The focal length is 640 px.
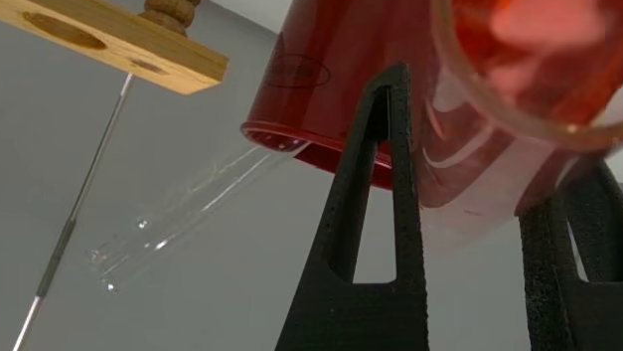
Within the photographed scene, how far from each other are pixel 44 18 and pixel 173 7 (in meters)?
0.035

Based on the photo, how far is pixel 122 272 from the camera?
16.10 inches

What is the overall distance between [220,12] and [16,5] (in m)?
0.253

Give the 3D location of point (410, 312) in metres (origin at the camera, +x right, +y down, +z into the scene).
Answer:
(0.012, 0.017, 0.080)

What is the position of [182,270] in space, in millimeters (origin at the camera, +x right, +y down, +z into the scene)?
(-78, 58, 426)

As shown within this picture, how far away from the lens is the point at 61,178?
15.36 inches

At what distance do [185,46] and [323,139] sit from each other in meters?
0.057

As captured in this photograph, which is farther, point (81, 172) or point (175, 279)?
point (175, 279)

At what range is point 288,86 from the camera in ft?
0.747

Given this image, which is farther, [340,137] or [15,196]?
[15,196]

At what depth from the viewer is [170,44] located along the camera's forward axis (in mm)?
181

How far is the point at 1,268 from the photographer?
38.3 cm

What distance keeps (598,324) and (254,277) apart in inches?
15.04

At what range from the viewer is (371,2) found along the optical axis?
0.733ft

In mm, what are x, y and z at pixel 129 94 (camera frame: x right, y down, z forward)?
(-107, -49, 400)

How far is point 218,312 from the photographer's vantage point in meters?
0.438

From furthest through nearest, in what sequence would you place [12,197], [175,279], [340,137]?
1. [175,279]
2. [12,197]
3. [340,137]

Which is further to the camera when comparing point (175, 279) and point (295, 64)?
point (175, 279)

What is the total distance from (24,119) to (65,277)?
0.093 meters

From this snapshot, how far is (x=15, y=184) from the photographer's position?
1.248ft

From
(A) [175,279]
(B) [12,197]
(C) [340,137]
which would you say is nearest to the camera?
(C) [340,137]

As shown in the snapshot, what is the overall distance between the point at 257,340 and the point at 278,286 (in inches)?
1.45

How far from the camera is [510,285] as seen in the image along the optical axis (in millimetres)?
547
